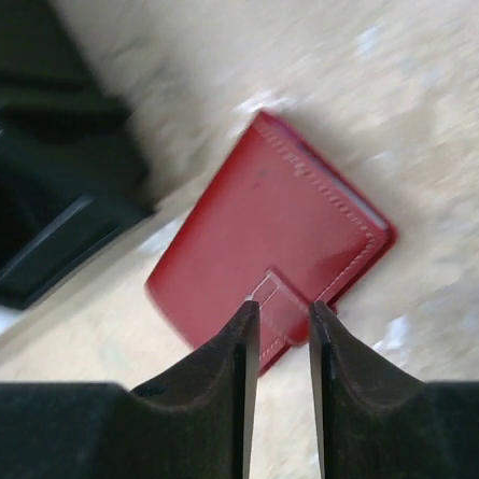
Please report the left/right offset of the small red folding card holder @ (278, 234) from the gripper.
Left: 0.2 centimetres
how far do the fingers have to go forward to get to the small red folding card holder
3.5 centimetres
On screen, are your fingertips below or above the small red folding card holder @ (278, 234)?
Below
